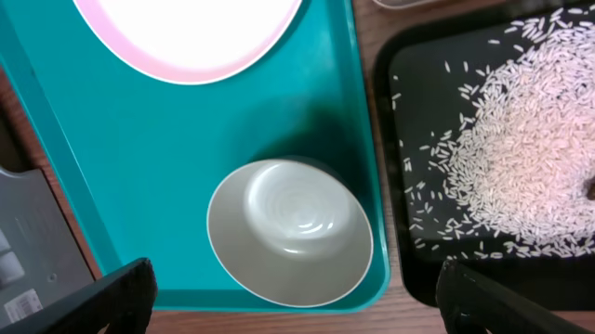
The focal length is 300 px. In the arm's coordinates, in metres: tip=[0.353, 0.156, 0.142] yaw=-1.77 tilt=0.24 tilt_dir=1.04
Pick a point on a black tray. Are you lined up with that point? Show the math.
Black tray: at (552, 279)
Spot straight below the gripper: (339, 147)
Offset right in the image ≈ 0.162 m
Offset up in the image ≈ -0.090 m
Image right, in the arm's axes = (cos(yaw), sin(yaw)) = (cos(-1.77), sin(-1.77)) = (-0.198, -0.980)
Image up, in the arm's axes = (-sin(yaw), cos(yaw)) = (0.980, -0.198)
Move = offset right · image right + offset up · image up = 0.162 · (-0.198, -0.980) + (-0.090) · (0.980, -0.198) = (-0.120, -0.141) m
New position = tip + move = (0.353, 0.156) + (-0.120, -0.141) = (0.233, 0.015) m
Length of the move = √((-0.120)² + (-0.141)²) = 0.185 m
Lined up (within 0.02 m)? 0.185 ≥ 0.02, so no
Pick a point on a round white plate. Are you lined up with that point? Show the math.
Round white plate: at (189, 41)
Spot straight below the gripper: (339, 147)
Offset right in the image ≈ -0.114 m
Offset up in the image ≈ 0.076 m
Image right, in the arm's axes = (cos(yaw), sin(yaw)) = (cos(-1.77), sin(-1.77)) = (-0.198, -0.980)
Image up, in the arm's axes = (-sin(yaw), cos(yaw)) = (0.980, -0.198)
Move = offset right · image right + offset up · image up = -0.114 · (-0.198, -0.980) + 0.076 · (0.980, -0.198) = (0.097, 0.097) m
New position = tip + move = (0.353, 0.156) + (0.097, 0.097) = (0.450, 0.253) m
Length of the move = √(0.097² + 0.097²) = 0.137 m
Lined up (within 0.02 m)? 0.137 ≥ 0.02, so no
